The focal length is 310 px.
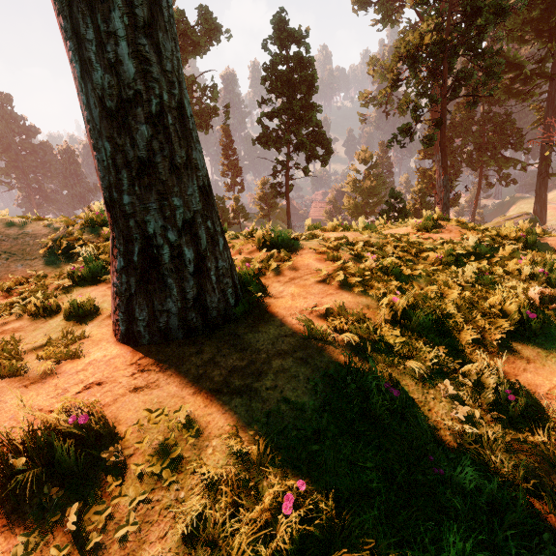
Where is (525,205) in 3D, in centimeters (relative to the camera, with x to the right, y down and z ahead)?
(5799, -1704, 7225)

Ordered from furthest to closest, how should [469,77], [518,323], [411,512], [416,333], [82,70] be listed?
[469,77], [518,323], [416,333], [82,70], [411,512]

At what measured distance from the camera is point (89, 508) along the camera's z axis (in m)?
2.04

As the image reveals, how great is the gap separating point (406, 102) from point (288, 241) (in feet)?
75.1

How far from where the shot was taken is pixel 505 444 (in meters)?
2.58

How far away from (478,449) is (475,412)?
1.10 feet

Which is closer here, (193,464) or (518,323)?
(193,464)

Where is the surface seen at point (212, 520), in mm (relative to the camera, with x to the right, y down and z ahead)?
(-390, 1438, 1883)

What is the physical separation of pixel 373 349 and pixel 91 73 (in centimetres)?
367

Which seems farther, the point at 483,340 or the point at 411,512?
the point at 483,340

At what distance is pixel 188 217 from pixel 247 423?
2.00 metres

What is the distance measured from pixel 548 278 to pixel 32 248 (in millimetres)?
9402

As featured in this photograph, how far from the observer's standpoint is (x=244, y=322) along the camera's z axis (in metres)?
3.64

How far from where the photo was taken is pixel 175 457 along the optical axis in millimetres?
2309

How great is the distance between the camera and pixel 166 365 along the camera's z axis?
3052 millimetres

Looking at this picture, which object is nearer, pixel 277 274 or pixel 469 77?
pixel 277 274

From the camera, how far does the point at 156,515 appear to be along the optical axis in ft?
6.63

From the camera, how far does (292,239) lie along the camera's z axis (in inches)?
226

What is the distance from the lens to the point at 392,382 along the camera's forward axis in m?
2.91

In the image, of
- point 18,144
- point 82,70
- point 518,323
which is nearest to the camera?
point 82,70

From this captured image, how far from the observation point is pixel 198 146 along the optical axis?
3.21m

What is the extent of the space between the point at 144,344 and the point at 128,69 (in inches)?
101

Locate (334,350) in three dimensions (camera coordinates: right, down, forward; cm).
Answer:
(58, 74, 322)
